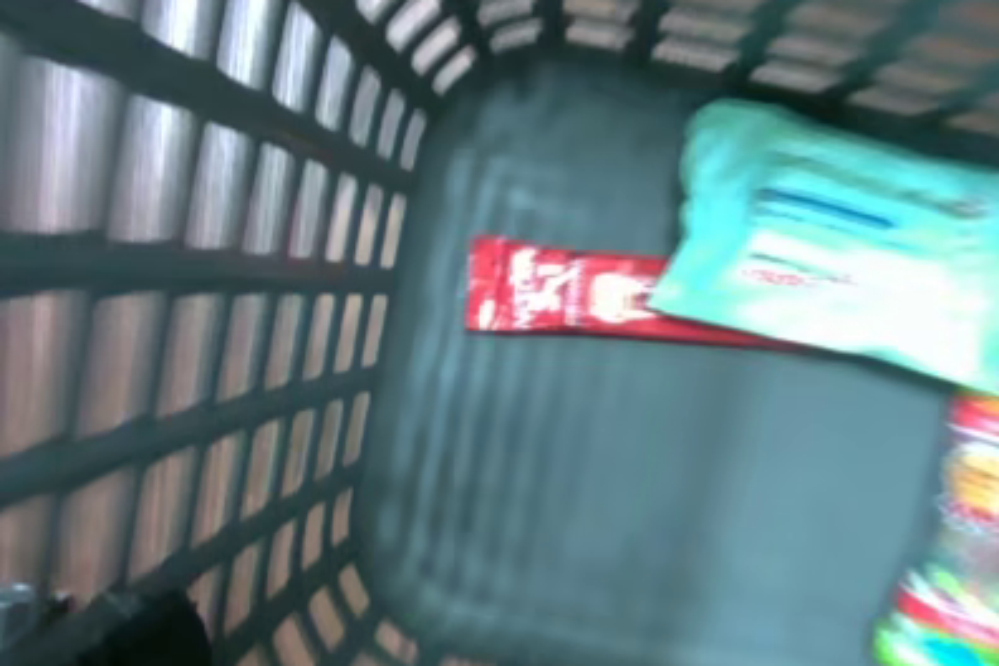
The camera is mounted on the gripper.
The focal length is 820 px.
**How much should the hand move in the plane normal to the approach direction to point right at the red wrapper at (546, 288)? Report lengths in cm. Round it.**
Aligning the claw with the red wrapper at (546, 288) in the gripper's frame takes 3cm to the left and 4cm down.

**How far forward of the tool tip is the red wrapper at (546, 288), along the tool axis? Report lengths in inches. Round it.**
Moving straight along its axis, the tool tip reaches the level of the red wrapper at (546, 288) after 8in.

